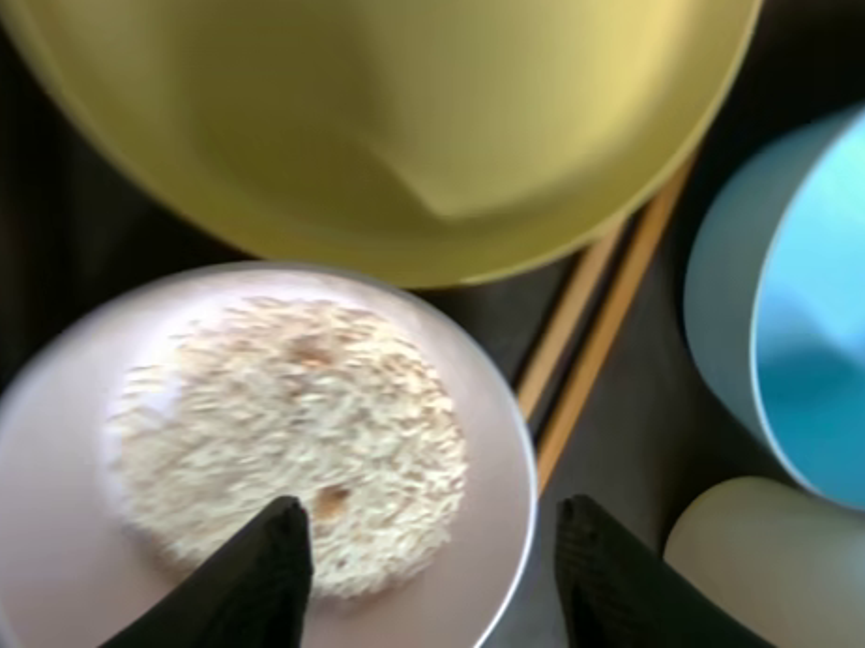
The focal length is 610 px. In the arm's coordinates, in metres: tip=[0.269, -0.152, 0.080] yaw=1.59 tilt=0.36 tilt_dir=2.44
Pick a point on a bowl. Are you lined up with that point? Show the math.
Bowl: at (852, 285)
Spot straight below the gripper: (354, 381)
Offset right in the image: about 0.172 m
Offset up in the image: about 0.022 m
Image right, in the arm's axes = (cos(yaw), sin(yaw)) = (cos(1.59), sin(1.59)) = (-0.019, 1.000)
Image up, in the arm's axes = (-sin(yaw), cos(yaw)) = (-1.000, -0.019)
Move = offset right * image right + offset up * image up = 0.172 * (-0.019, 1.000) + 0.022 * (-1.000, -0.019) = (-0.025, 0.172) m
Goal = tip + move = (0.269, -0.152) + (-0.025, 0.172) = (0.244, 0.020) m
Distance to move = sqrt((-0.025)^2 + 0.172^2) = 0.174 m
Lined up (within 0.02 m)? 0.174 >= 0.02, so no
